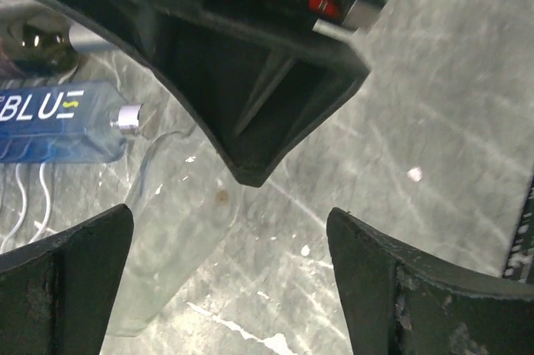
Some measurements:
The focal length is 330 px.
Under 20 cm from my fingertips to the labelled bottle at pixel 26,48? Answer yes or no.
No.
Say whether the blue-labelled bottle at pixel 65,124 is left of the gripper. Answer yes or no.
Yes.
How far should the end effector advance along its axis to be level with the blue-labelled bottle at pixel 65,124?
I'd say 132 mm.
